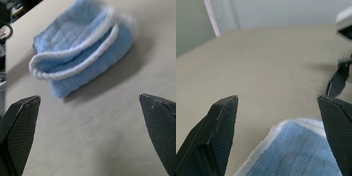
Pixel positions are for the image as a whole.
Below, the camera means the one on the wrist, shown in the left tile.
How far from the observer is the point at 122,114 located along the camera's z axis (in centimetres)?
13.5

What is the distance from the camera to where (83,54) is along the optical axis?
17.0cm

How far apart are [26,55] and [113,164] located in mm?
286

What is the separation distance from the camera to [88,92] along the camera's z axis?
0.558ft

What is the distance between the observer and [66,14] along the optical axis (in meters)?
0.226

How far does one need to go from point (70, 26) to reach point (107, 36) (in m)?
0.086

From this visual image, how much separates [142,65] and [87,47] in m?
0.063

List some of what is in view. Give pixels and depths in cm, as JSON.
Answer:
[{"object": "towel", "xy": [82, 48], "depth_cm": 16.5}]

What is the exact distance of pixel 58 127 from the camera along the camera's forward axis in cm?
16.3

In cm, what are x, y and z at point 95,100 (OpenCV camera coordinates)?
(0.8, 1.3, 15.9)

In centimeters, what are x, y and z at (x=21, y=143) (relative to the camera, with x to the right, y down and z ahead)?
(-3.1, 2.6, 6.6)

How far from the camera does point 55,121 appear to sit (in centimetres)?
17.1

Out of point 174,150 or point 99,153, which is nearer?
point 174,150

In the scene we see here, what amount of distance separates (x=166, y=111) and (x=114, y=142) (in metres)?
0.063

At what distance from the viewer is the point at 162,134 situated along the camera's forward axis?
7.8 centimetres

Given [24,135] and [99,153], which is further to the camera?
[99,153]

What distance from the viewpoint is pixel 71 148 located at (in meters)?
0.141

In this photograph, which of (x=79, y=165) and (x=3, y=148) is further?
(x=79, y=165)
